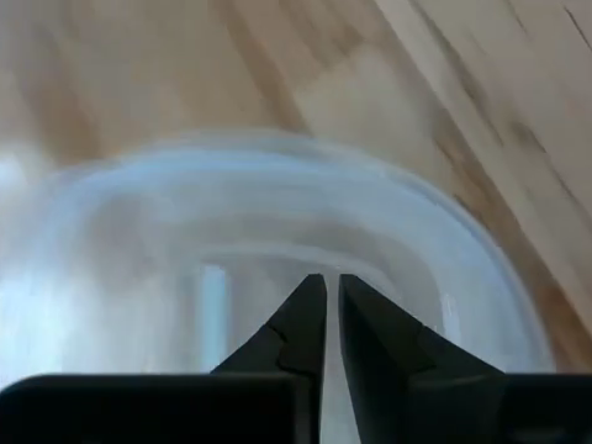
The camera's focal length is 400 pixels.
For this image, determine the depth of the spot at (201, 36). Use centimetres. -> 16.3
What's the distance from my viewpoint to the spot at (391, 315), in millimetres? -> 79
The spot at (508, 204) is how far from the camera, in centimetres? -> 12.4
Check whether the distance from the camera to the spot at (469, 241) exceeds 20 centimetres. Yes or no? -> No.
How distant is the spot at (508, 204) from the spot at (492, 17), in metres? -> 0.060
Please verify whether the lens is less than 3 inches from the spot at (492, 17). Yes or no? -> No.
